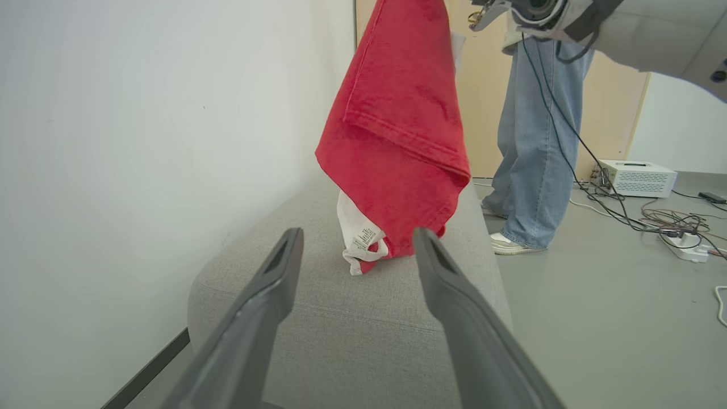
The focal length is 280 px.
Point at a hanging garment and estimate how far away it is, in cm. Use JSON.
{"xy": [397, 130], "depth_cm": 34.2}
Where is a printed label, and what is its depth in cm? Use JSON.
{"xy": [359, 236], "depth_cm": 41.6}
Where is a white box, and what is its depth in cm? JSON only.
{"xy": [635, 178], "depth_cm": 168.8}
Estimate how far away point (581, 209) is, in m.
1.62
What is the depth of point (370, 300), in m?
0.43
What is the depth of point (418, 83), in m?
0.32
